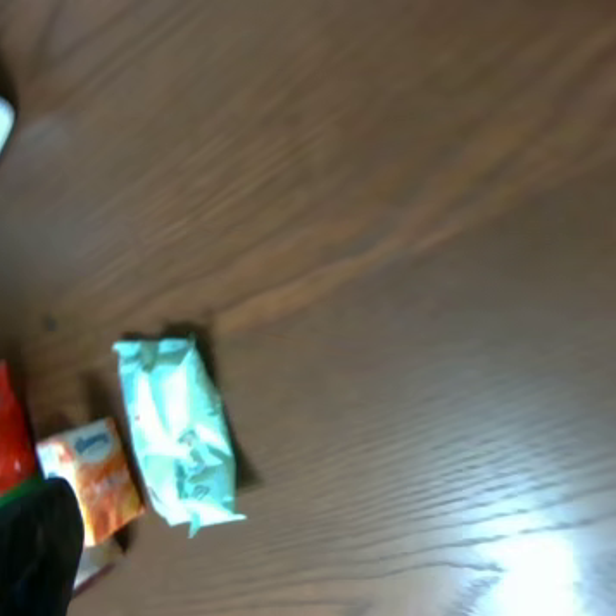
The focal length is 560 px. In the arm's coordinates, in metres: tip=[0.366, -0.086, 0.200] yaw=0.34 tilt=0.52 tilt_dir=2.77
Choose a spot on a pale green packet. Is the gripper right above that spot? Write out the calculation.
Pale green packet: pixel (169, 394)
Spot straight below the gripper: (513, 340)
Error right in the picture: about -0.203 m
Error up in the picture: about -0.043 m
Picture right, in the arm's axes = (cos(yaw), sin(yaw)) = (cos(0.34), sin(0.34)) = (0.943, 0.333)
Picture up, in the arm's axes = (-sin(yaw), cos(yaw)) = (-0.333, 0.943)
Move = error right * picture right + error up * picture up = -0.203 * (0.943, 0.333) + (-0.043) * (-0.333, 0.943) = (-0.177, -0.108) m
Goal = tip + move = (0.366, -0.086) + (-0.177, -0.108) = (0.189, -0.194) m
Length of the move = sqrt((-0.177)^2 + (-0.108)^2) = 0.207 m
Lined up (within 0.02 m)? 0.207 >= 0.02, so no
